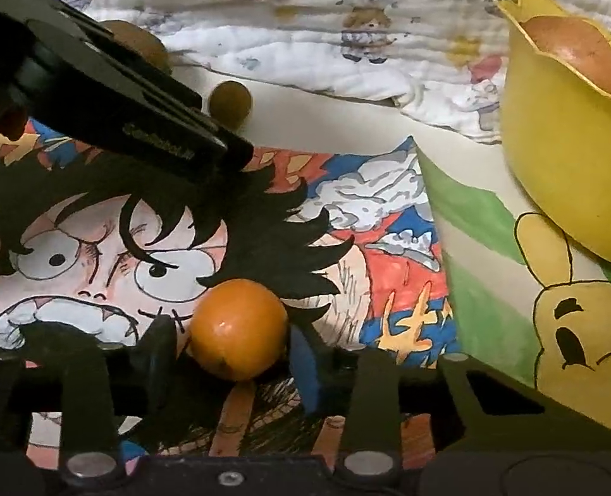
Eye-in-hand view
Of the Winnie-the-Pooh mat seen at (x=606, y=348) and the small orange seen at (x=239, y=327), the camera is farther from the Winnie-the-Pooh mat.
The camera's distance to the surface at (x=226, y=484) comes out to 5.4 cm.
Compared with the surface at (x=144, y=285), the surface at (x=582, y=314) is farther from the lens by 3.1 cm.
The range from the camera to the surface at (x=568, y=128) is 20.1 cm.
